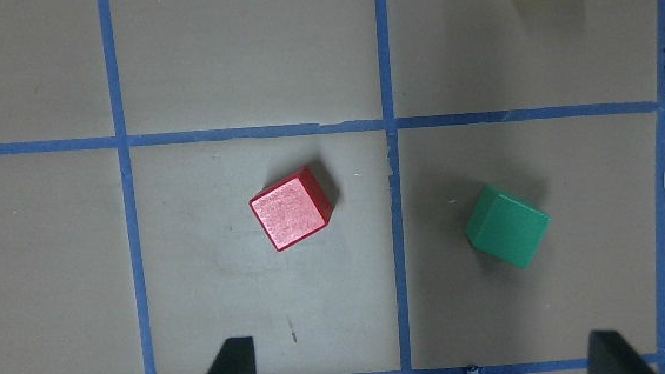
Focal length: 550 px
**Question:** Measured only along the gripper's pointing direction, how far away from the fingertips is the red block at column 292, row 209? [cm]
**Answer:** That'd be 27.3 centimetres.

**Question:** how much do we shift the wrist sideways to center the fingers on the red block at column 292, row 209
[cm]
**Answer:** Approximately 8.0 centimetres to the left.

